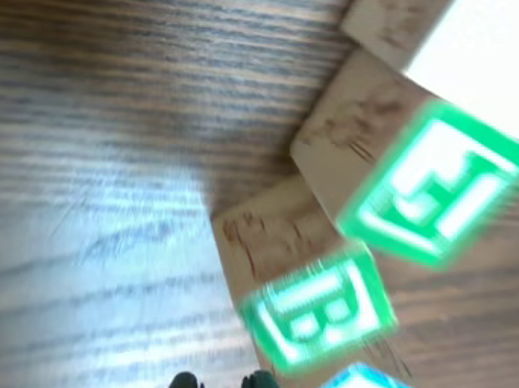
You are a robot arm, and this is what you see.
Prompt: If this photo were rotated 90 degrees clockwise, would the green-printed block at (454,167) be below or above the number block at (307,288)?
Response: below

Prompt: One person says the green-printed block at (454,167) is left of the number block at (307,288) in the camera view; another says right. Which word did the mistaken person use: left or right?
Response: left

Prompt: With y measured upward from the image's bottom edge, is the y of the green-printed block at (454,167) greater than the y of the number block at (307,288)?
Response: yes

